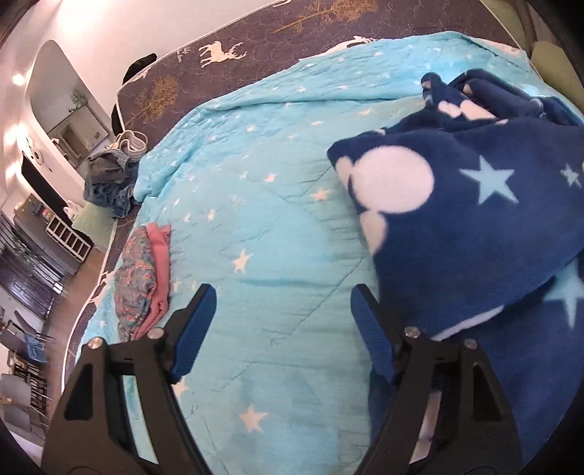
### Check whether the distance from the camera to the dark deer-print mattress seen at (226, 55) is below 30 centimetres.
no

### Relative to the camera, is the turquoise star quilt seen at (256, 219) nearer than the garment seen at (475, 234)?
no

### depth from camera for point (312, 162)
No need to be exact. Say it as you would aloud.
twenty-six centimetres

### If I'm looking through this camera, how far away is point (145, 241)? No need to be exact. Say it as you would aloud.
forty-one centimetres

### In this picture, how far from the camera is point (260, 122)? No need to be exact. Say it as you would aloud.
fifty-six centimetres

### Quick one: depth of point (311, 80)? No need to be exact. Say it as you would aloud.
fifty-one centimetres

